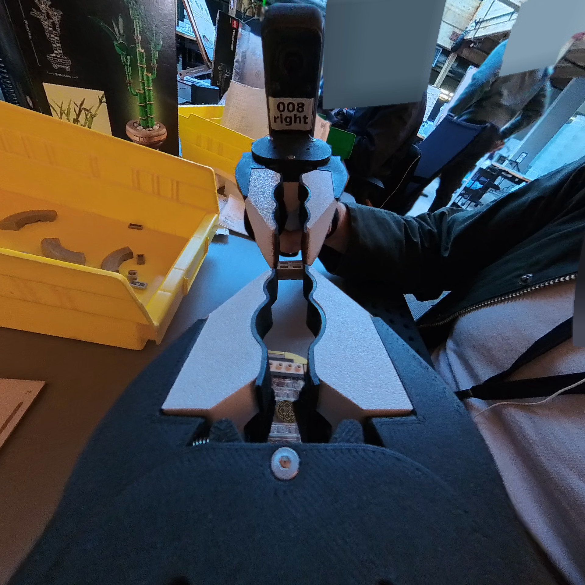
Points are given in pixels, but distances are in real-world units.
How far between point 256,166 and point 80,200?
10.50 inches

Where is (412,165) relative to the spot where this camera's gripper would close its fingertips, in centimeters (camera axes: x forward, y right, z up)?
(90.6, 51.9, 53.4)

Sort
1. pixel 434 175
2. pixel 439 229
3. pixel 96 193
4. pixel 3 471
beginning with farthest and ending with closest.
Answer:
pixel 434 175, pixel 439 229, pixel 96 193, pixel 3 471

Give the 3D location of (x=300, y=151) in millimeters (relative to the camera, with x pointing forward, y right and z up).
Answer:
(217, 7, 125)

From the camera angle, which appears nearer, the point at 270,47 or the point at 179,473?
the point at 179,473

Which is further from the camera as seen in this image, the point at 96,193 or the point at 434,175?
the point at 434,175

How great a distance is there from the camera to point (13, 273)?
0.485 feet

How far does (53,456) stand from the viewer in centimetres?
15.6

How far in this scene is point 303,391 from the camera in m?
0.191

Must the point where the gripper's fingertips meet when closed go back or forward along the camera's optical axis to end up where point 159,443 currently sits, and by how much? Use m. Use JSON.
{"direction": "back", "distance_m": 0.096}

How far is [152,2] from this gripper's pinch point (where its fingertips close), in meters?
0.440

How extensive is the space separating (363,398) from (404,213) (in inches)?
50.63

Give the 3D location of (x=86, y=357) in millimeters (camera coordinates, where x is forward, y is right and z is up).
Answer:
(202, -169, -54)

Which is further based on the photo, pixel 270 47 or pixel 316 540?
pixel 270 47

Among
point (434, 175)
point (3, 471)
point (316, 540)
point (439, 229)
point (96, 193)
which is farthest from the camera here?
point (434, 175)

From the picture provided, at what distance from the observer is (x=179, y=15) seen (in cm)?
395.8

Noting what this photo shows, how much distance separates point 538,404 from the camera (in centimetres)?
21.5

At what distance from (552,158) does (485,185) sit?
81.02 inches

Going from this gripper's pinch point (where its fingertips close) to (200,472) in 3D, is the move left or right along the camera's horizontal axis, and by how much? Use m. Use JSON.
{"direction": "left", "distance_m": 0.018}

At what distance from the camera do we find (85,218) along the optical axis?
1.035 ft

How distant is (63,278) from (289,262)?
137 mm

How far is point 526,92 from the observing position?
1.495 m

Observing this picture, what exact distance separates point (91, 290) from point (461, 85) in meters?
4.219

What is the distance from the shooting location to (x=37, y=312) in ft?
0.589

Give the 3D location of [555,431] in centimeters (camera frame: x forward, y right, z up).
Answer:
(19.9, 21.3, -11.3)

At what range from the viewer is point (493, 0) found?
4.428 m

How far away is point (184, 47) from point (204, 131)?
448.7 centimetres
